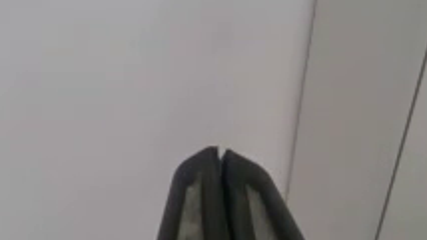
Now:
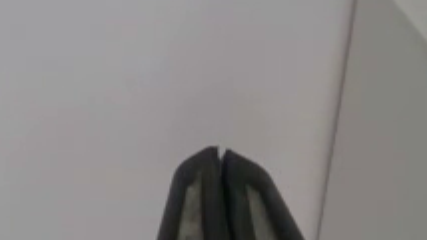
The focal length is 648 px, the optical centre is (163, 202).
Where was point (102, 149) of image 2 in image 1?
[96, 39]
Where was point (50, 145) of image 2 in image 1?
[48, 33]
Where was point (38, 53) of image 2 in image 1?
out of view
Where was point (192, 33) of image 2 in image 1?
out of view
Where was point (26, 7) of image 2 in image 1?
out of view
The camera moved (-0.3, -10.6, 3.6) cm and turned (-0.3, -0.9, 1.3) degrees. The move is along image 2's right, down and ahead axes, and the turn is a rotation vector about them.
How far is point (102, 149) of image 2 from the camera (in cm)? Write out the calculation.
Same point in image 1: (96, 39)
Lens distortion: small
With the camera's turn undone = (96, 39) rotated by (0.3, 0.9, -1.3) degrees = (102, 37)
Disparity in y = 37 - 149 = -112 px
Pixels from centre = 37 - 202 = -165 px
Depth = (focal length · move down - pixels from centre · move ahead) / disparity = (648 · (-10.6) - (-165) · 3.6) / (-112) = (-6868.8 - (-594)) / (-112) = -6274.8 / (-112) = 56.0 cm
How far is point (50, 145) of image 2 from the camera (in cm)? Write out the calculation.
Same point in image 1: (48, 33)
Lens distortion: small
With the camera's turn undone = (48, 33) rotated by (0.3, 0.9, -1.3) degrees = (54, 32)
Disparity in y = 32 - 145 = -113 px
Pixels from centre = 32 - 202 = -170 px
Depth = (focal length · move down - pixels from centre · move ahead) / disparity = (648 · (-10.6) - (-170) · 3.6) / (-113) = (-6868.8 - (-612)) / (-113) = -6256.8 / (-113) = 55.4 cm
